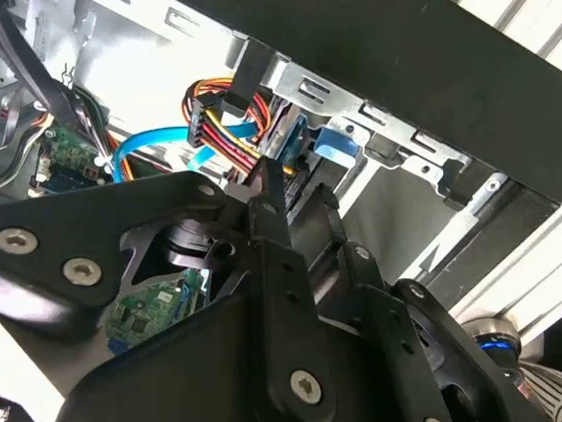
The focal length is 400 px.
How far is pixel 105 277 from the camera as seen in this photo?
6.8 centimetres

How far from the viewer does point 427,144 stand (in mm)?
144

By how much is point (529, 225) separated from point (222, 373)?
5.51 inches

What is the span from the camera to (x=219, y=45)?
127 millimetres

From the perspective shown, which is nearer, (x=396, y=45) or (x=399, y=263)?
(x=396, y=45)

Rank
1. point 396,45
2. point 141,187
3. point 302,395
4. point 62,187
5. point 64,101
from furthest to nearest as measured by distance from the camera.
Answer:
point 62,187 → point 64,101 → point 396,45 → point 141,187 → point 302,395

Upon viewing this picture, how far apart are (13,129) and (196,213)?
20.2 cm

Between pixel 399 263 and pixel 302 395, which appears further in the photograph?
pixel 399 263

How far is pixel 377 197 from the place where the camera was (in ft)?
0.95

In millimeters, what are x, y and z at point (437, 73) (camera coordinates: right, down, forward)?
(49, -43, 126)

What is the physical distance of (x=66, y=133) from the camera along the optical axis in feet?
1.00

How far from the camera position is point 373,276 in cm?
11.6

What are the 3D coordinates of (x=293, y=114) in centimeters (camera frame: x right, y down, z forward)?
(0.5, -4.1, 16.9)

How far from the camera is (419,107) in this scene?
13.1 centimetres

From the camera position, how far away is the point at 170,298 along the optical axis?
0.40 meters

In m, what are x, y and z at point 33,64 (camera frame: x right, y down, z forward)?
(-0.112, -0.067, 0.175)

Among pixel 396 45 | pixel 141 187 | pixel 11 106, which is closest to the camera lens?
pixel 141 187

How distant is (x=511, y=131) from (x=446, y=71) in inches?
1.28

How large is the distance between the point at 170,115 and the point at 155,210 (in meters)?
0.24

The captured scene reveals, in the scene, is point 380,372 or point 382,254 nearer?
point 380,372

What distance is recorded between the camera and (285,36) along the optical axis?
12.1cm

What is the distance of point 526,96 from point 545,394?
0.75 meters

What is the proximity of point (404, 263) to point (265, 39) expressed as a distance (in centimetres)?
12.0
